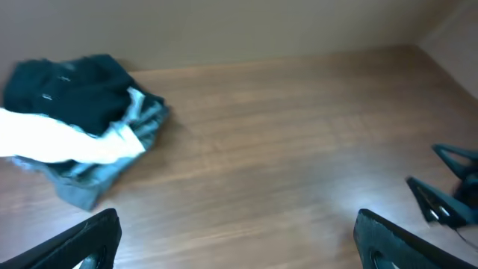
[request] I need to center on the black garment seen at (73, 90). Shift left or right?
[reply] Left, judging by the image.
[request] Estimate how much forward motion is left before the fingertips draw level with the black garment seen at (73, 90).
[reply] That'd be 0.323 m.
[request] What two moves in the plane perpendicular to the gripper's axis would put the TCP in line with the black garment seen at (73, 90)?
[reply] You'd move 0.279 m left and 0.038 m down.
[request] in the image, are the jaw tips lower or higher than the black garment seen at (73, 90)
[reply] In the image, the jaw tips appear lower than the black garment seen at (73, 90).
